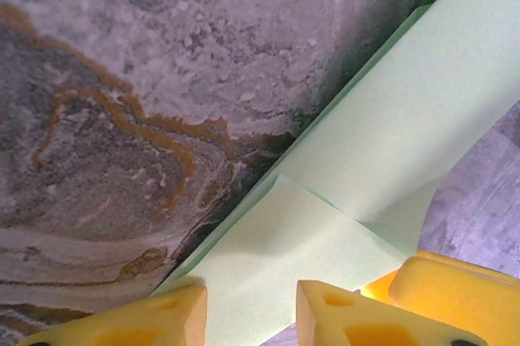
The separation between the fingertips and the paper at x=376, y=155 measures 4.8 centimeters.
